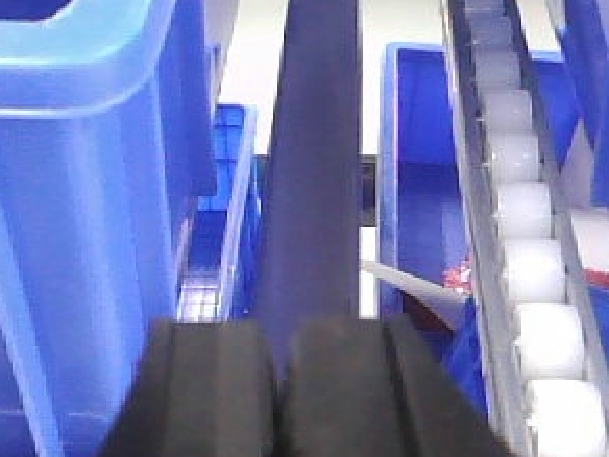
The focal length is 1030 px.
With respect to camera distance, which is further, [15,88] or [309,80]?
[309,80]

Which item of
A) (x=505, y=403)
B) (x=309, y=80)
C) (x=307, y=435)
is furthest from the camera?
(x=309, y=80)

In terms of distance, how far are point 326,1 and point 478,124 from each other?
0.338 feet

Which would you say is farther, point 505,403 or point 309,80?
point 309,80

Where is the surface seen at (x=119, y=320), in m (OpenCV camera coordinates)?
(-0.051, 0.025, 0.292)

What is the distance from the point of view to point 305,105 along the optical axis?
18.04 inches

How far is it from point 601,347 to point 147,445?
319 mm

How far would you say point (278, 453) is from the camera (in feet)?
0.310

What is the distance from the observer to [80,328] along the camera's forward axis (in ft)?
0.944

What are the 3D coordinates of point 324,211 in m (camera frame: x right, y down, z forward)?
(0.008, -0.007, 0.402)

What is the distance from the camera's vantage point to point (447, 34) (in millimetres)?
566

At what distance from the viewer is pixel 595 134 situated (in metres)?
0.435

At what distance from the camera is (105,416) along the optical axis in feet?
1.021

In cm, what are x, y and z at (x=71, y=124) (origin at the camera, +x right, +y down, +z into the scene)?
(-5.3, -2.4, 23.6)

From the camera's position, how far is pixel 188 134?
375mm

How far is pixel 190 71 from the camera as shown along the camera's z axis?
0.357 meters

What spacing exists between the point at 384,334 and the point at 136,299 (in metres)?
0.200

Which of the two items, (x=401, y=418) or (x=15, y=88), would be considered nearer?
(x=401, y=418)

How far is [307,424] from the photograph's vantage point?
98mm

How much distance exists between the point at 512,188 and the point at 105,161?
0.241 meters

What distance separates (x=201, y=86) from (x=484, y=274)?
0.467ft

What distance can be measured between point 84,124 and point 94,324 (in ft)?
0.232

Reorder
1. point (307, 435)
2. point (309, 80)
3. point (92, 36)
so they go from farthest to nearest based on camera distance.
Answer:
point (309, 80) > point (92, 36) > point (307, 435)
